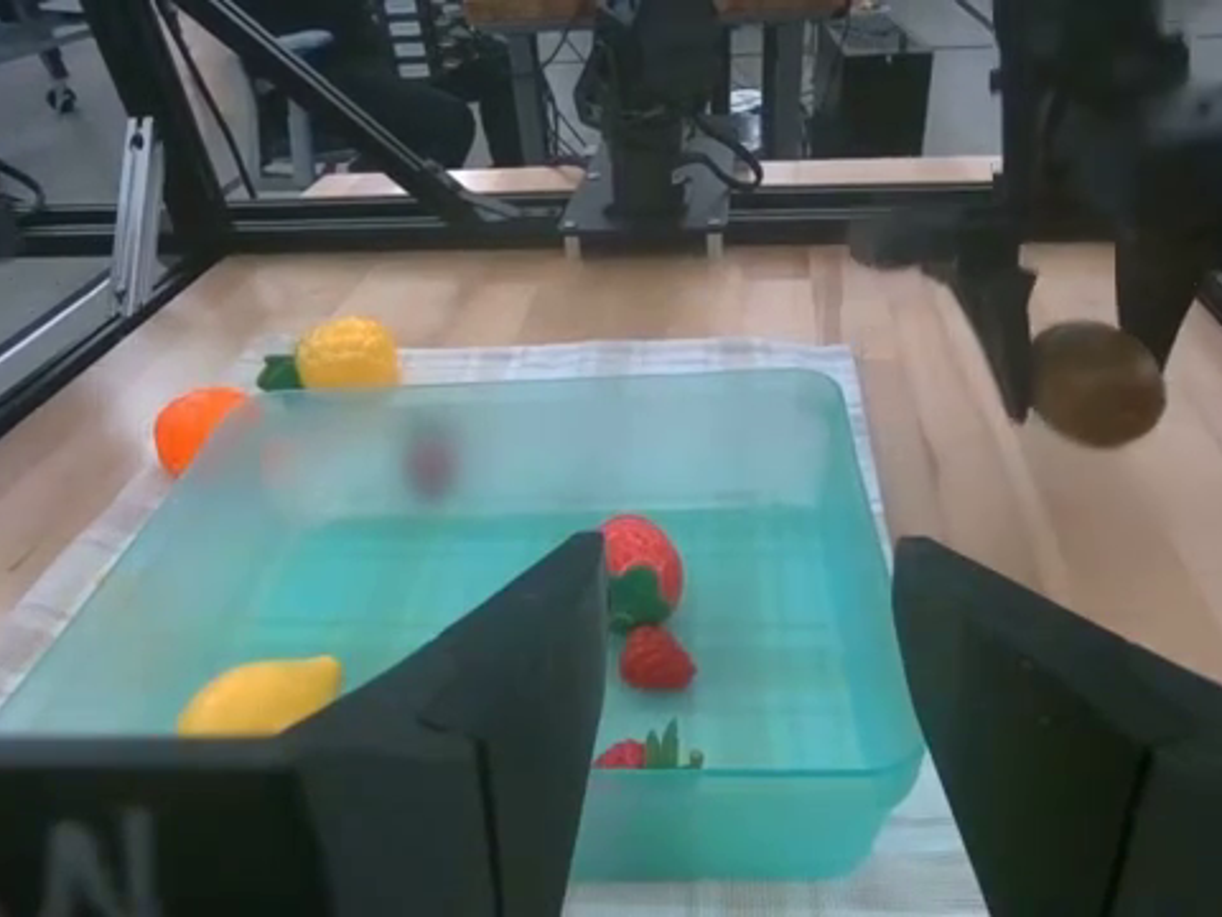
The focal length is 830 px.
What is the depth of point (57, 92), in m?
3.99
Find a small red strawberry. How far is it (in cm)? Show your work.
Position in the image: (658, 666)
Opposite edges: (622, 657), (691, 657)
Apparent span = 691 − 622 = 69 px
Actual span ≈ 2.4 cm
Depth = focal length × actual span / apparent span = 830 × 2.4 / 69 = 28.9 cm
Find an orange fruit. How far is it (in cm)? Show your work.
Position in the image: (189, 419)
Opposite edges: (159, 457), (218, 387)
Apparent span = √((218 − 159)² + (457 − 387)²) = 92 px
Actual span ≈ 4.4 cm
Depth = focal length × actual span / apparent span = 830 × 4.4 / 92 = 39.7 cm
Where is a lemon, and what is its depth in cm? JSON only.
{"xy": [263, 696], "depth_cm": 26.0}
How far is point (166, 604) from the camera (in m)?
0.30
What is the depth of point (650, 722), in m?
0.29
